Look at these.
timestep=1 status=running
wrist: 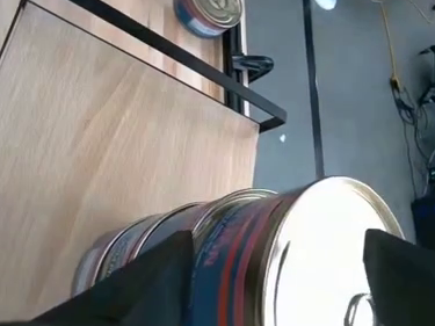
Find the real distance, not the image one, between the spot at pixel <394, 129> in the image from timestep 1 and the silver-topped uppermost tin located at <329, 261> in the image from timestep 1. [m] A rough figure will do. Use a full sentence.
Going straight from the spot at pixel <394, 129> in the image from timestep 1 to the silver-topped uppermost tin located at <329, 261> in the image from timestep 1 covers 3.00 m.
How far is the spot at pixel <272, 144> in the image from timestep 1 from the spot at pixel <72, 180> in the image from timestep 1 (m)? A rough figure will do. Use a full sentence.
The actual distance between the spot at pixel <272, 144> in the image from timestep 1 and the spot at pixel <72, 180> in the image from timestep 1 is close to 1.72 m.
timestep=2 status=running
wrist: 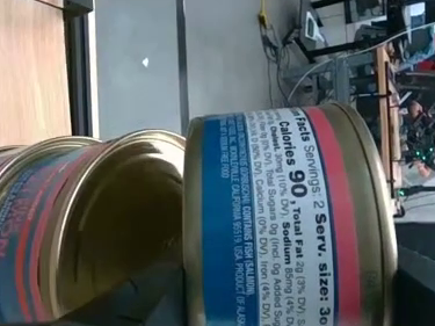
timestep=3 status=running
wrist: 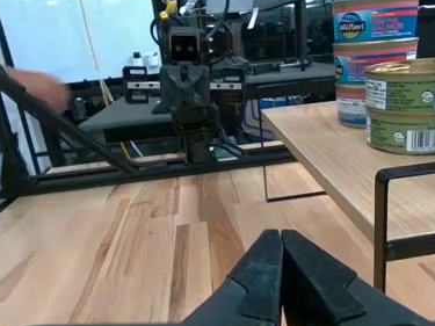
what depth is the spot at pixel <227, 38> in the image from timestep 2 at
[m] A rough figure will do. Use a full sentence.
The spot at pixel <227, 38> in the image from timestep 2 lies at roughly 2.60 m from the camera.
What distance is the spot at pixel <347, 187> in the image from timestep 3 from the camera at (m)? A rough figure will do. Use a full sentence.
The camera is separated from the spot at pixel <347, 187> in the image from timestep 3 by 0.24 m.
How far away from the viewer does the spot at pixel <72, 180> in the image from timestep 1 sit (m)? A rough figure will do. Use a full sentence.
The range from the camera to the spot at pixel <72, 180> in the image from timestep 1 is 0.24 m.
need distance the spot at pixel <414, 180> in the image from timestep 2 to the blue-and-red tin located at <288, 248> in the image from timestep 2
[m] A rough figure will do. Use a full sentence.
The segment joining the spot at pixel <414, 180> in the image from timestep 2 and the blue-and-red tin located at <288, 248> in the image from timestep 2 has a length of 3.67 m.
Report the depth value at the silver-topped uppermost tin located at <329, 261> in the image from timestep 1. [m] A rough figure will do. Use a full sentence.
The silver-topped uppermost tin located at <329, 261> in the image from timestep 1 is at a depth of 0.11 m.
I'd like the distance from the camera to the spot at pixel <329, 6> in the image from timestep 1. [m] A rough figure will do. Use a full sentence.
The spot at pixel <329, 6> in the image from timestep 1 appears at a camera distance of 2.57 m.
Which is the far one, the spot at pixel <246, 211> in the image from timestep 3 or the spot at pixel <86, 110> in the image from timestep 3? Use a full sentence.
For the spot at pixel <246, 211> in the image from timestep 3 versus the spot at pixel <86, 110> in the image from timestep 3, the deeper object is the spot at pixel <86, 110> in the image from timestep 3.
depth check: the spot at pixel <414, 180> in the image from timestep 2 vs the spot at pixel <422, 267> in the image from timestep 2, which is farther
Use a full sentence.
Out of the spot at pixel <414, 180> in the image from timestep 2 and the spot at pixel <422, 267> in the image from timestep 2, the one further from the camera is the spot at pixel <414, 180> in the image from timestep 2.
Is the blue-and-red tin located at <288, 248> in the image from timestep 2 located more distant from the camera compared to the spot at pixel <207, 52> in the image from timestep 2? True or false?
False
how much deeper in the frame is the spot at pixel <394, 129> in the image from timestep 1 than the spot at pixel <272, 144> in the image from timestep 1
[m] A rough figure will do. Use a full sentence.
The spot at pixel <394, 129> in the image from timestep 1 is more remote from the camera than the spot at pixel <272, 144> in the image from timestep 1 by 0.87 m.
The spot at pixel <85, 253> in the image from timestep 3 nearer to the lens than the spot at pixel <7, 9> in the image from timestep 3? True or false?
True
